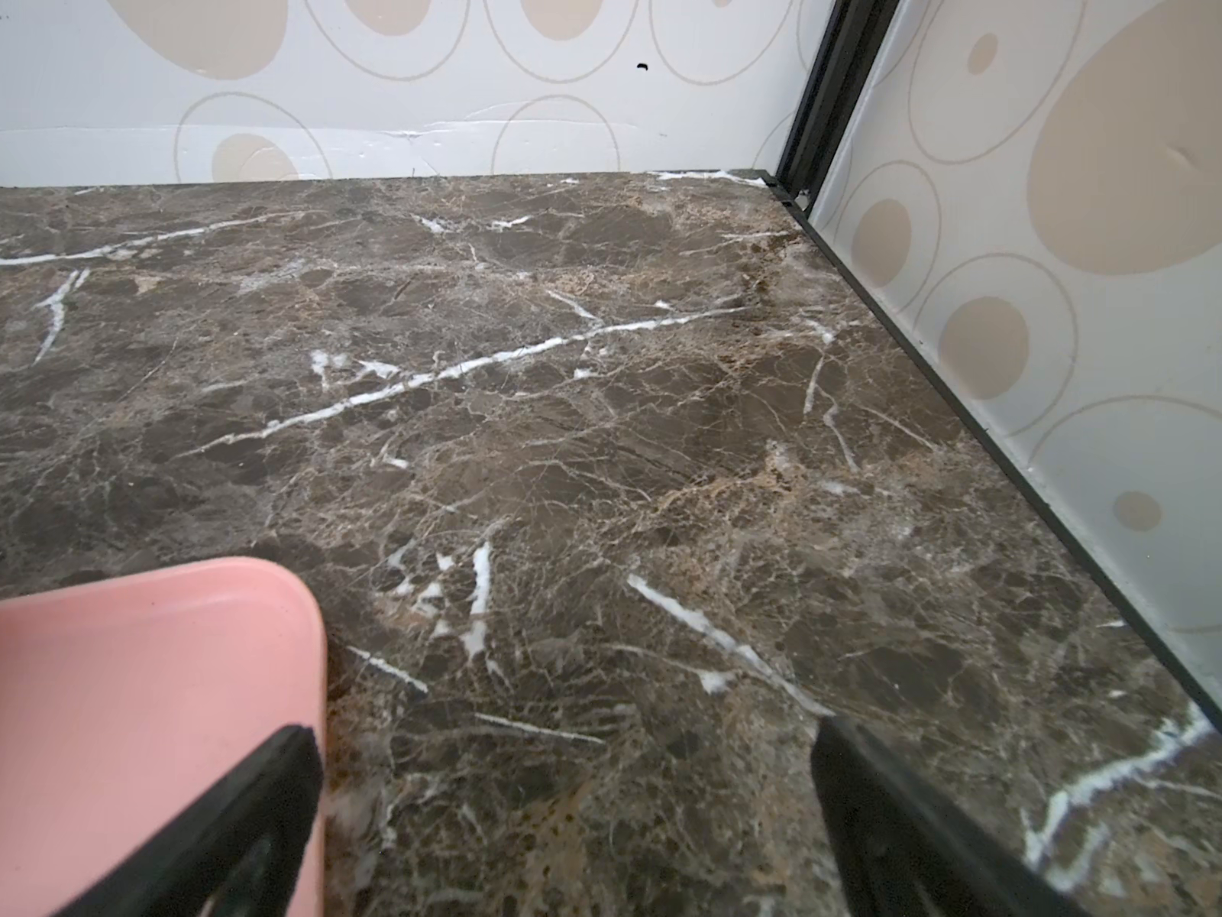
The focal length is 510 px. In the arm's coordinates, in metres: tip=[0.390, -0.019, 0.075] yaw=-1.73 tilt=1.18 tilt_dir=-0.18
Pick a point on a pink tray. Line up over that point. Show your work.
Pink tray: at (97, 695)
Going straight down, the gripper lands at: (551, 806)
Gap right in the image ≈ -0.135 m
Gap up in the image ≈ 0.027 m
Image right, in the arm's axes = (cos(yaw), sin(yaw)) = (cos(-1.73), sin(-1.73)) = (-0.159, -0.987)
Image up, in the arm's axes = (-sin(yaw), cos(yaw)) = (0.987, -0.159)
Move = gap right × image right + gap up × image up = -0.135 × (-0.159, -0.987) + 0.027 × (0.987, -0.159) = (0.048, 0.129) m
New position = tip + move = (0.390, -0.019) + (0.048, 0.129) = (0.438, 0.110) m
Distance to move = √(0.048² + 0.129²) = 0.138 m
Lined up before the move (within 0.02 m)? 0.138 ≥ 0.02, so no
